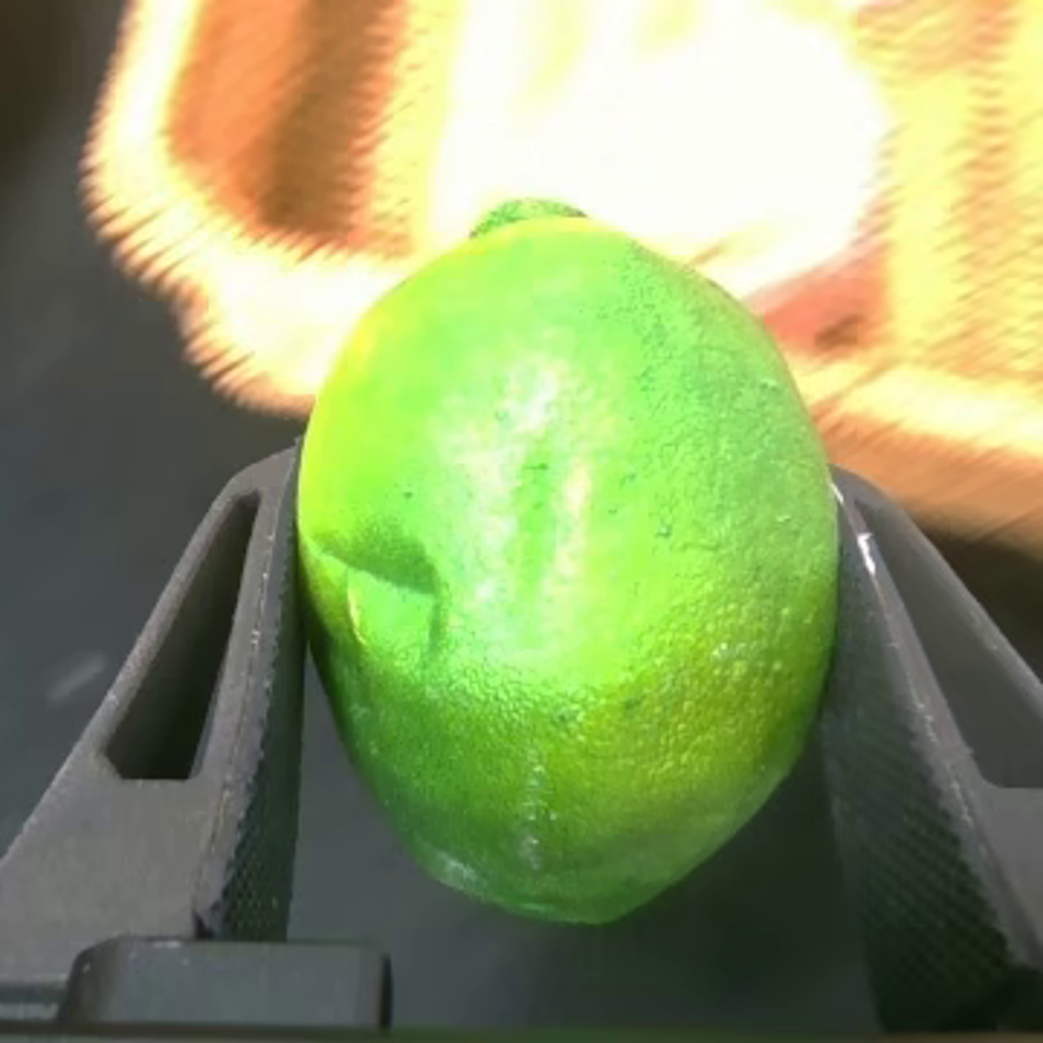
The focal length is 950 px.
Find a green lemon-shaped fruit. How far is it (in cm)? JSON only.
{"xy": [566, 502], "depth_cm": 8.5}
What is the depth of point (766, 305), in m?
0.17
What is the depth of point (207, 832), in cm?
7.5
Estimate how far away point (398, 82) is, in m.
0.23
